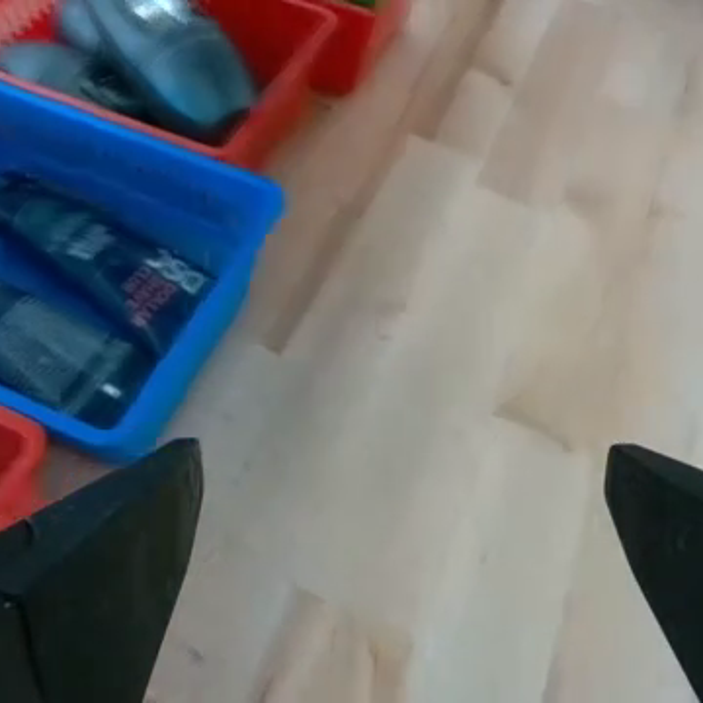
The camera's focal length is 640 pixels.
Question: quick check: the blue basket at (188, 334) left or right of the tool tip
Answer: left

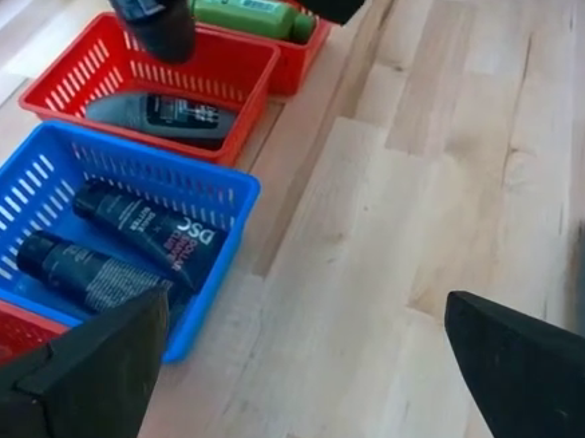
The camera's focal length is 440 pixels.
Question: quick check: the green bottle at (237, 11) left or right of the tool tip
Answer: left

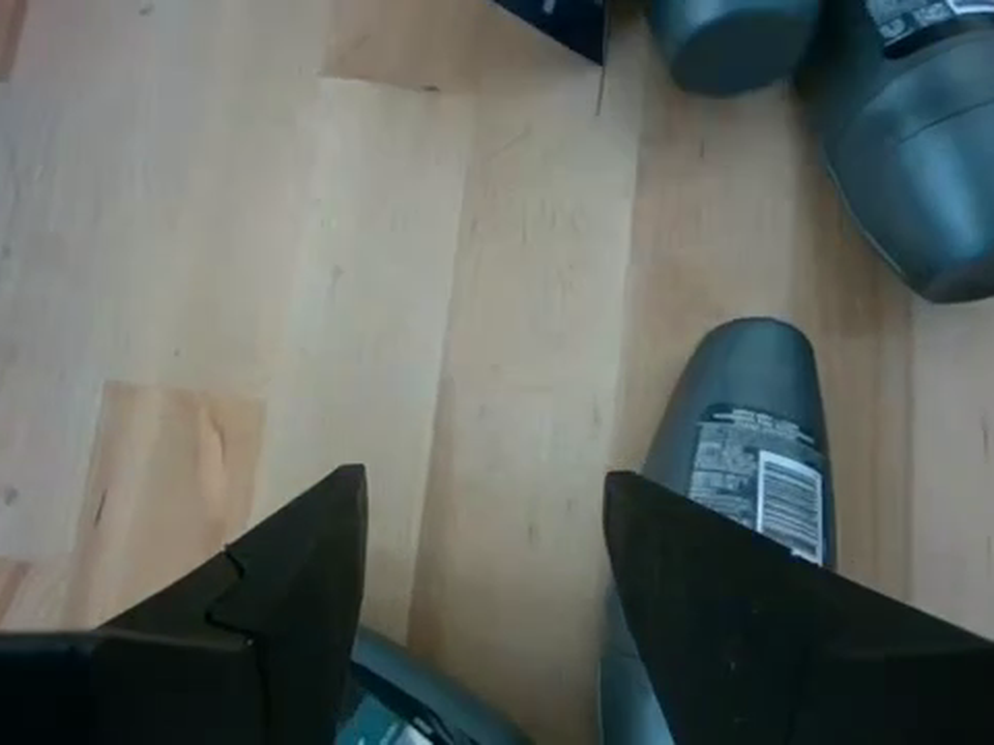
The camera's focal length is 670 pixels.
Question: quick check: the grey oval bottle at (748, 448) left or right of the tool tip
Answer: right

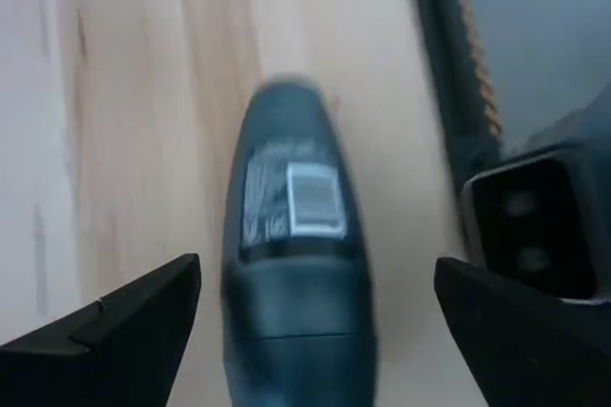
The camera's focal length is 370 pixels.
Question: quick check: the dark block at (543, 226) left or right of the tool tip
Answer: right

